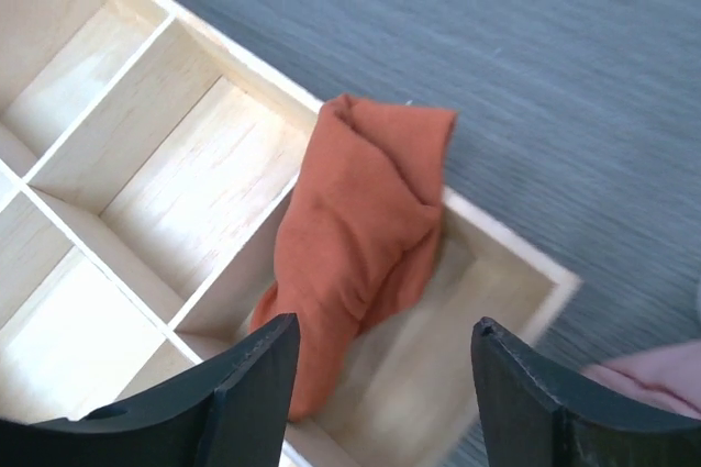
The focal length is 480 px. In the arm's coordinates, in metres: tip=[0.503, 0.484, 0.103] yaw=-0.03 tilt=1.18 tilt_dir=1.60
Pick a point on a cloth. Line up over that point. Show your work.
Cloth: at (359, 233)
Going straight down, the gripper lands at: (408, 355)
Error right in the image ≈ -0.010 m
Error up in the image ≈ 0.038 m
Image right, in the arm's axes = (cos(yaw), sin(yaw)) = (cos(-0.03), sin(-0.03)) = (1.000, -0.030)
Image up, in the arm's axes = (-sin(yaw), cos(yaw)) = (0.030, 1.000)
Move = error right × image right + error up × image up = -0.010 × (1.000, -0.030) + 0.038 × (0.030, 1.000) = (-0.009, 0.038) m
Goal = tip + move = (0.503, 0.484) + (-0.009, 0.038) = (0.494, 0.522) m
Length of the move = √((-0.009)² + 0.038²) = 0.039 m
Lined up before the move (within 0.02 m)? 0.039 ≥ 0.02, so no
